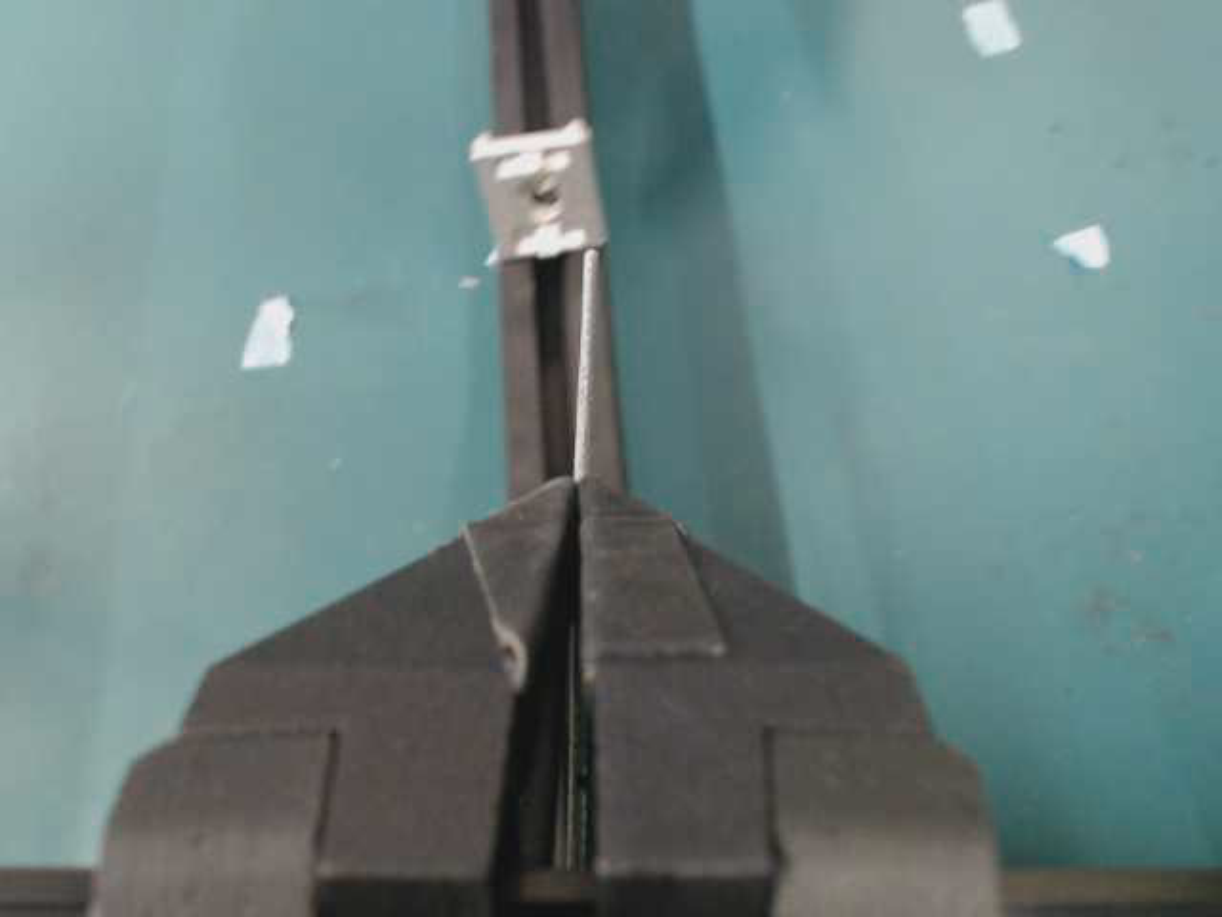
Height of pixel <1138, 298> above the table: 0.0 cm
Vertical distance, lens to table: 21.2 cm
